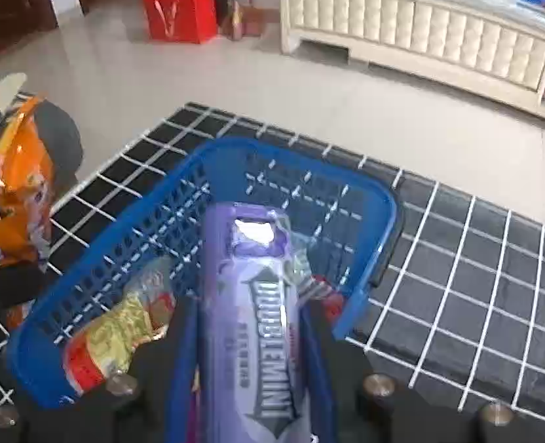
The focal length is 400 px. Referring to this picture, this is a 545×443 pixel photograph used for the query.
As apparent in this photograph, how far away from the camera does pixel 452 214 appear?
0.421m

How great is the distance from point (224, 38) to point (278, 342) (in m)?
1.933

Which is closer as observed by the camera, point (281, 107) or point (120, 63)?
point (281, 107)

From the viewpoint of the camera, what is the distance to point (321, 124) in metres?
1.272

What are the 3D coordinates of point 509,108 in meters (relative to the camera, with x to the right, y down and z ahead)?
(0.928, -0.426, 1.314)

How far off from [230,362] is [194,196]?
240 millimetres

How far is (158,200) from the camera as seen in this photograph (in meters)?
0.287

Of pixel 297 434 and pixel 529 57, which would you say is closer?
pixel 297 434

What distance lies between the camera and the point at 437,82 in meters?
1.435

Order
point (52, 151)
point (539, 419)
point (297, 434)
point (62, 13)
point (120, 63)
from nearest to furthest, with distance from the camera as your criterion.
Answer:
point (297, 434), point (539, 419), point (52, 151), point (120, 63), point (62, 13)

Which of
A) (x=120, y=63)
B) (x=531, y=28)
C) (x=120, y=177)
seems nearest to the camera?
(x=120, y=177)

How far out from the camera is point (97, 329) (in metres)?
0.239

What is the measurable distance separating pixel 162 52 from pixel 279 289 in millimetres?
1895

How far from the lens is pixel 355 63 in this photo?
1553 mm

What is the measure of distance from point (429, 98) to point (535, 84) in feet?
1.403

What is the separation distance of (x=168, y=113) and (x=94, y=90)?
1.495 ft

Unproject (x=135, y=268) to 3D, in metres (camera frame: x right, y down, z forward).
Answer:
(-0.103, 0.036, 0.287)

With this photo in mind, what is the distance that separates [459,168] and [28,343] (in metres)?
1.168

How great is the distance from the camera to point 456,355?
1.020 feet

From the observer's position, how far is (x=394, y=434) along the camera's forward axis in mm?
63

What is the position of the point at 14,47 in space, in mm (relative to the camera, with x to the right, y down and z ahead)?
(-1771, -1195, 2156)

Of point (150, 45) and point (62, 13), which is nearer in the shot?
point (150, 45)

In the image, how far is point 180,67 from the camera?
1.619m
